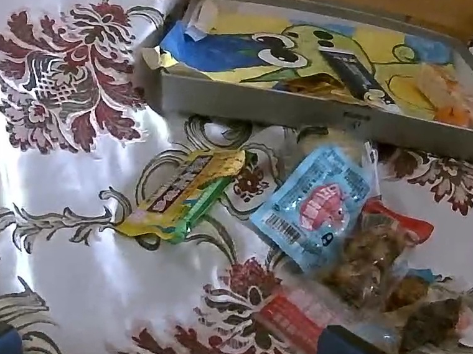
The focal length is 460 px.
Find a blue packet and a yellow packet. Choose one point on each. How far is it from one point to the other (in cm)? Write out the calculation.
Blue packet: at (309, 213), depth ≈ 30.8 cm
Yellow packet: at (182, 202), depth ≈ 32.1 cm
Offset in the image plane ≈ 8.8 cm
Depth offset = 32.1 - 30.8 = 1.3 cm
Total distance = √(offset in the image plane² + depth offset²) = √(8.8² + 1.3²) = 8.9 cm
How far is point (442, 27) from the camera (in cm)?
52.3
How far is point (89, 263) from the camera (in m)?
0.279
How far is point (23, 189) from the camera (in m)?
0.302
